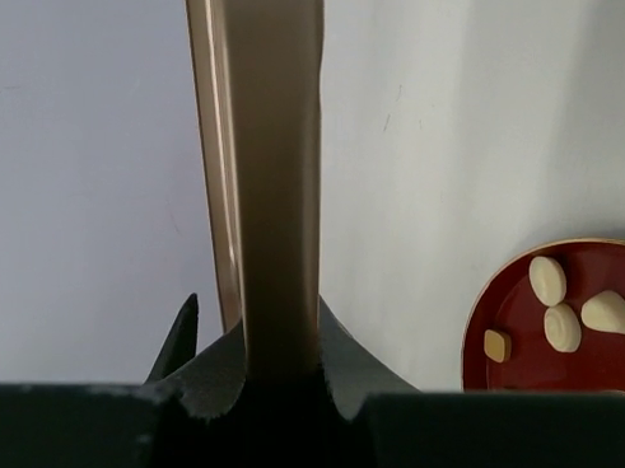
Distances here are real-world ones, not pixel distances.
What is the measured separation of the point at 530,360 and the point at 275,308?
1.395 ft

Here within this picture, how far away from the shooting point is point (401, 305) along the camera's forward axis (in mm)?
618

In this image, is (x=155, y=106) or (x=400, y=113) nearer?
(x=400, y=113)

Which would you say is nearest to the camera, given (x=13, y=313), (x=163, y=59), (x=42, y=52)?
(x=42, y=52)

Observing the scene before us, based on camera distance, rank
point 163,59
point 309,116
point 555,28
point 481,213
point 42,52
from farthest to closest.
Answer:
point 163,59 → point 42,52 → point 481,213 → point 555,28 → point 309,116

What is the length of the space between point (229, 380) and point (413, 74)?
51.7cm

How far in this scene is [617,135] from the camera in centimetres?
34.6

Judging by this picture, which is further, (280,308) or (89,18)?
(89,18)

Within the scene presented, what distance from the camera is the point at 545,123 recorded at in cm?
39.7

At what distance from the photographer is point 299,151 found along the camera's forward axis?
66mm

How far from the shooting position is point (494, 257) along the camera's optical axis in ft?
1.529

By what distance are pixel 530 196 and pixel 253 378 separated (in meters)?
0.395

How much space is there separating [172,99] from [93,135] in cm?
11.9

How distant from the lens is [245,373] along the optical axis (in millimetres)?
82

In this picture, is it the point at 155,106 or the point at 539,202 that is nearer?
the point at 539,202

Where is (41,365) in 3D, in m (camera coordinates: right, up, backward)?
(-0.432, -0.210, -0.777)

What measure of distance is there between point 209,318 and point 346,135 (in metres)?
0.408

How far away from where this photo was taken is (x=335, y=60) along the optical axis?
69.0cm

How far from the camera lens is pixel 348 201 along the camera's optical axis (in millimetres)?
708

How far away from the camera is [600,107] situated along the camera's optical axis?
35.5 cm

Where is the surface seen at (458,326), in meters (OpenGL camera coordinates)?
(0.153, -0.097, -0.526)

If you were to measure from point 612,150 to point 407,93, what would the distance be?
0.811ft

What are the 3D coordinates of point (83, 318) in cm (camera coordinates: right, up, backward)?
(-36.2, -13.4, -77.4)
